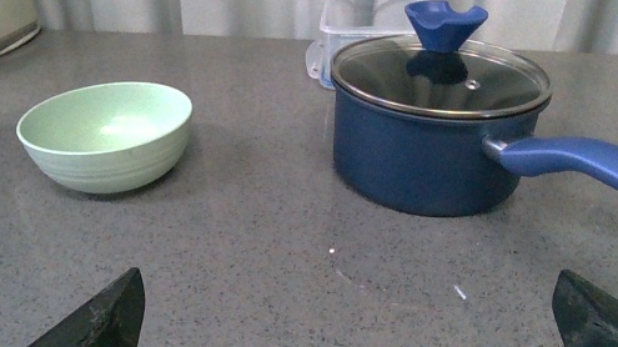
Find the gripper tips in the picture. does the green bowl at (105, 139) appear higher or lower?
In the picture, the green bowl at (105, 139) appears higher than the gripper tips.
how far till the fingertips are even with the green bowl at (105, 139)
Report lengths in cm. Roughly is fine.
Close to 34 centimetres.
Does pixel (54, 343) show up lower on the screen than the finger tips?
Yes.
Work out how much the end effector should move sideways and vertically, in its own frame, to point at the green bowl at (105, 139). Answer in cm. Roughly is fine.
Shift 19 centimetres left and 14 centimetres down.
